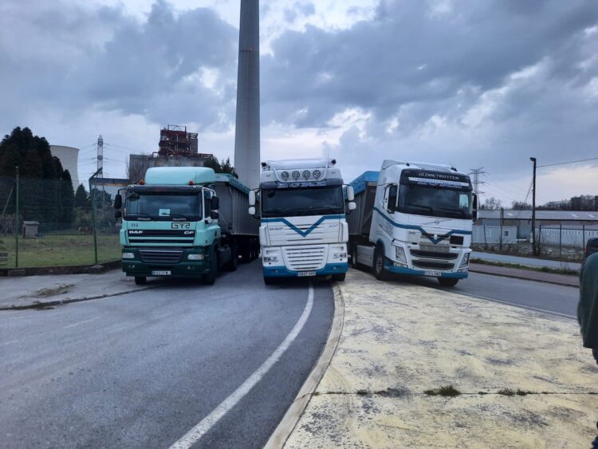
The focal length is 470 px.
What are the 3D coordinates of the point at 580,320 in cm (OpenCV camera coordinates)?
(152, 52, 254)

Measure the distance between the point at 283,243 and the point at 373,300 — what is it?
129 inches

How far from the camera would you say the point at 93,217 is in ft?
54.0

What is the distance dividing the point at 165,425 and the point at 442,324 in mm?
5007

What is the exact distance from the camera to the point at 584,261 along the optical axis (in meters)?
2.52

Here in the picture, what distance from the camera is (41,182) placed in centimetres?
1602

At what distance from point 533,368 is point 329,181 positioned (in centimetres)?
847

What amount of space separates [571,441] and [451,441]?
35.1 inches

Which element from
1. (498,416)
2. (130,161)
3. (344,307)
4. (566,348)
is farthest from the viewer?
(130,161)

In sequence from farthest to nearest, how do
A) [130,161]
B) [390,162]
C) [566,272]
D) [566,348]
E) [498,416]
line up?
[130,161] → [566,272] → [390,162] → [566,348] → [498,416]

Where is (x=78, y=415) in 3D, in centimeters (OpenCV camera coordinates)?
(-195, 169, 416)

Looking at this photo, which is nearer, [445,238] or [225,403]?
[225,403]

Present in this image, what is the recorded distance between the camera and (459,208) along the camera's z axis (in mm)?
13336

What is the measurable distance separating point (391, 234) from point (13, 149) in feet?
141

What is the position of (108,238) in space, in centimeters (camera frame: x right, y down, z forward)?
(-863, 61, 2134)

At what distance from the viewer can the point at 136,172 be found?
4825cm

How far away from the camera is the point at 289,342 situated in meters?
6.89

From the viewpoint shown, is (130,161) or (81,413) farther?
(130,161)

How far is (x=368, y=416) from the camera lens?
156 inches

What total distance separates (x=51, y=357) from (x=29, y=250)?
1696 centimetres

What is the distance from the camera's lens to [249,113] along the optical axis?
48156 mm

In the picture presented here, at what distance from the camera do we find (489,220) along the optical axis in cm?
7412
